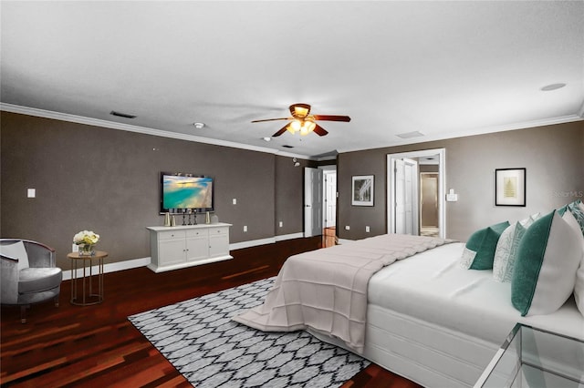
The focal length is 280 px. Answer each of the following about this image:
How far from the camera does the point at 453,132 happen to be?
17.3ft

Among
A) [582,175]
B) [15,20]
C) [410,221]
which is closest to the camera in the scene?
[15,20]

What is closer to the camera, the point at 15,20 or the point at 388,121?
the point at 15,20

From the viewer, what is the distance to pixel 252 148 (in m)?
6.70

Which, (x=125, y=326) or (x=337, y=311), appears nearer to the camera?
(x=337, y=311)

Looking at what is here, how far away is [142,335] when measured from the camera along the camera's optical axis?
247 cm

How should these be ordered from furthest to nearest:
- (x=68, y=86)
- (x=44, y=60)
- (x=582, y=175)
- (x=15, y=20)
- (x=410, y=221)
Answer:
(x=410, y=221)
(x=582, y=175)
(x=68, y=86)
(x=44, y=60)
(x=15, y=20)

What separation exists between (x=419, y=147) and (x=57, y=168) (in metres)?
6.41

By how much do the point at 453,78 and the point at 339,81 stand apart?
1174mm

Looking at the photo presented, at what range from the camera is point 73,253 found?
11.0 ft

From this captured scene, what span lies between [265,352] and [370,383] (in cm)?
81

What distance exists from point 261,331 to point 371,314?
1062 mm

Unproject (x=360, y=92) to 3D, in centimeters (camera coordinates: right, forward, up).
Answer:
(81, 329, 120)

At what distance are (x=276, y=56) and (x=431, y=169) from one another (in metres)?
8.71

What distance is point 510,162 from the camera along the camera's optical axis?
4746mm

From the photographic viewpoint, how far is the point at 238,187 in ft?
21.2

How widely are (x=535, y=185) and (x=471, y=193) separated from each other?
35.6 inches

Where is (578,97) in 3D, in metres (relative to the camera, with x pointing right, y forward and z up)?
(3.51, 3.43, 1.19)

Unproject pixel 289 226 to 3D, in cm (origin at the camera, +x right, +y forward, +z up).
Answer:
(-6, 789, -92)

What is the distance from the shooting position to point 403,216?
6.75 m

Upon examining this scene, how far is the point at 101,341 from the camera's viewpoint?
7.83 feet

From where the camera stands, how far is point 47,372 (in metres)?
1.97
